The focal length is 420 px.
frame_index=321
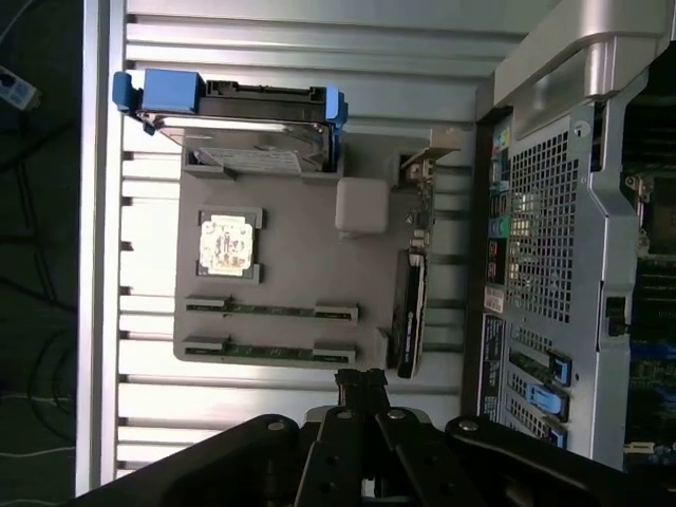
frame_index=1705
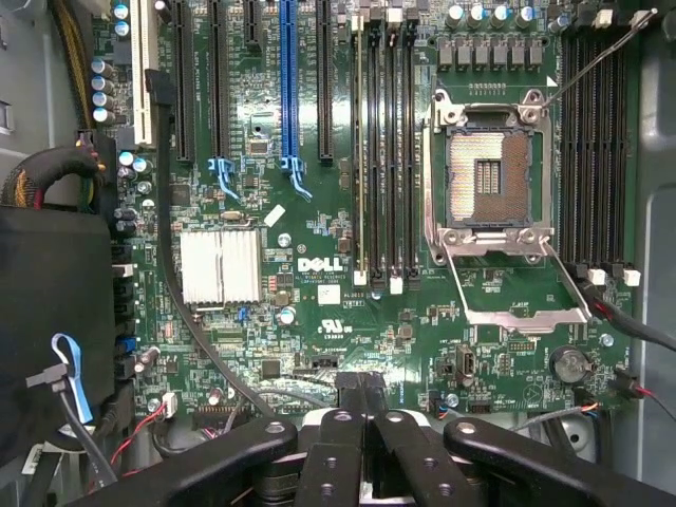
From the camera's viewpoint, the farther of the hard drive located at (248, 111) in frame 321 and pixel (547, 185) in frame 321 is pixel (547, 185) in frame 321.
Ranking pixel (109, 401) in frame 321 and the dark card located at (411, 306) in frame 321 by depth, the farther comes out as pixel (109, 401) in frame 321.
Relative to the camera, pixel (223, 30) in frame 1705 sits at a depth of 23.7 centimeters.
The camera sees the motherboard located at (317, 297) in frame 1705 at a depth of 24.9 centimeters.
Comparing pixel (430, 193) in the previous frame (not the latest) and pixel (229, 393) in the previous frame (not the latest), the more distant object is pixel (229, 393) in the previous frame (not the latest).
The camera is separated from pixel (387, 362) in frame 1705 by 25.2 centimeters.
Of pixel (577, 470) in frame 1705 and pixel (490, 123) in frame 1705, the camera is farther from pixel (490, 123) in frame 1705.
